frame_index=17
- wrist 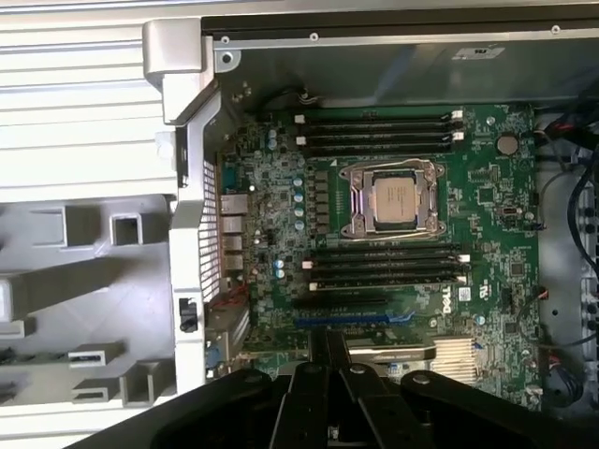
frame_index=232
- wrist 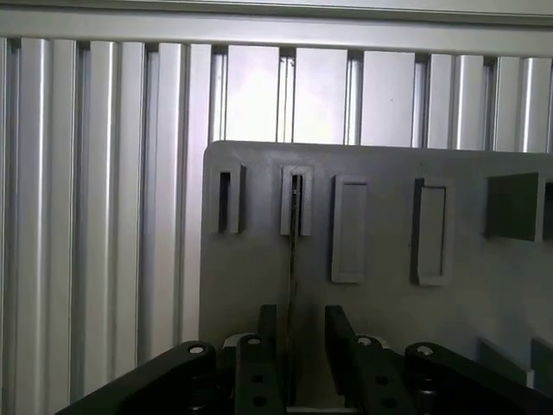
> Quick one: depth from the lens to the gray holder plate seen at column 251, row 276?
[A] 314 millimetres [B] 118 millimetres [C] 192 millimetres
[C]
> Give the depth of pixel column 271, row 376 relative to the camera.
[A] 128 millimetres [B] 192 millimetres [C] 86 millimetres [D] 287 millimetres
[C]
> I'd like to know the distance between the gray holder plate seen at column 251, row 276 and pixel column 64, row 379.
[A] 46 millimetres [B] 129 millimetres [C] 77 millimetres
[B]
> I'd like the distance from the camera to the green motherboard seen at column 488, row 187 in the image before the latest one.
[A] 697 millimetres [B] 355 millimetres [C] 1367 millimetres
[B]
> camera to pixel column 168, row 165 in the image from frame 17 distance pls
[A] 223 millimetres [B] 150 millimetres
[A]
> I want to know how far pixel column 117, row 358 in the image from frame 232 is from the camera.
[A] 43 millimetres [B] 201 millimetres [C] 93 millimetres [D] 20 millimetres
[B]
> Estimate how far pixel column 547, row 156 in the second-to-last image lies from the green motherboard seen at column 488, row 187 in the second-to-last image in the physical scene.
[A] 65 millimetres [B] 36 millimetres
[A]
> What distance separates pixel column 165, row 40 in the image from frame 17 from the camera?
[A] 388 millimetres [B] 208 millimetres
[B]
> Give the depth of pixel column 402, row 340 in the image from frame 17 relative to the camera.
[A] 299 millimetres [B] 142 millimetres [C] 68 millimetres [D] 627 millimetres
[A]
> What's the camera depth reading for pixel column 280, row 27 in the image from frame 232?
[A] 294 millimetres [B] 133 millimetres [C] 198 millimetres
[C]
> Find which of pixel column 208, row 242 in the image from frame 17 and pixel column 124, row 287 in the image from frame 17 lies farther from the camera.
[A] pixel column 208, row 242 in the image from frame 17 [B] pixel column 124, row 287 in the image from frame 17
[B]
